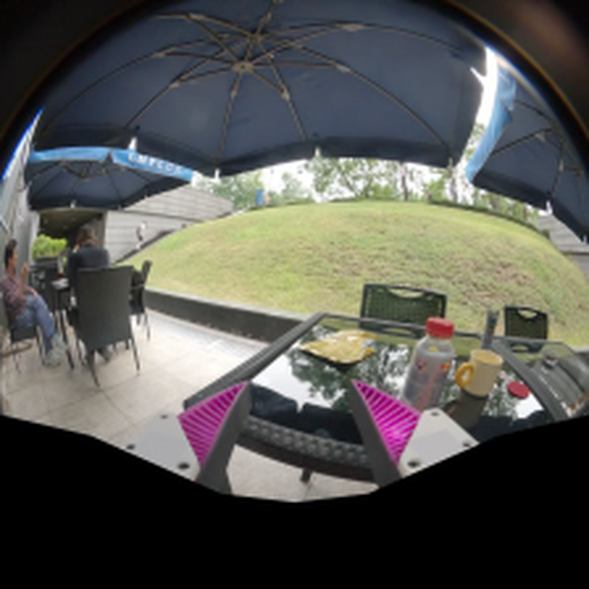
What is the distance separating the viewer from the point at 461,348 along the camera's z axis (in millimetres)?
627

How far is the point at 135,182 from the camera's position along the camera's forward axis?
108.31 inches

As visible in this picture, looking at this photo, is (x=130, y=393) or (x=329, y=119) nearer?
(x=130, y=393)

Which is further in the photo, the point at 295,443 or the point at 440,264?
the point at 440,264

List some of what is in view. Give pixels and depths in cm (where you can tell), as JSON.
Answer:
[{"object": "seated person", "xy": [22, 295]}, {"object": "plate", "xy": [340, 345], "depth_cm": 62.6}, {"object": "grassy slope", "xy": [343, 259], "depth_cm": 393.8}, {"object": "paved terrace", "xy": [106, 408]}, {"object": "red cap", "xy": [519, 390]}, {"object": "glass tabletop", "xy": [290, 356]}]

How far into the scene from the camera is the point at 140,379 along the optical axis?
143.2cm

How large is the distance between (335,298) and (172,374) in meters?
2.381

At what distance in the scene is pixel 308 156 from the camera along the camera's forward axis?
188.2cm

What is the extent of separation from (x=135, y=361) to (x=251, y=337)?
4.684 ft

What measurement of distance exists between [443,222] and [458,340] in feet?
15.343

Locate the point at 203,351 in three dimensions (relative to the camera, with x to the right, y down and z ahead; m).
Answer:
(-0.951, 0.596, 2.222)

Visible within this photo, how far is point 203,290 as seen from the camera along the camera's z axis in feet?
13.169

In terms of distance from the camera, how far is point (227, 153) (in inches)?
84.33

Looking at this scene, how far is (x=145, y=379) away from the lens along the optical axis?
144.9 centimetres

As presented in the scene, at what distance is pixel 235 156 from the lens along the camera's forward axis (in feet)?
7.197

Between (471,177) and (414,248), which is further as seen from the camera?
(414,248)

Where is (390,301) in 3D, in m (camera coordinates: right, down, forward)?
(0.513, 0.038, 1.164)

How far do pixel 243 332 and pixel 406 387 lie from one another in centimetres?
263.1
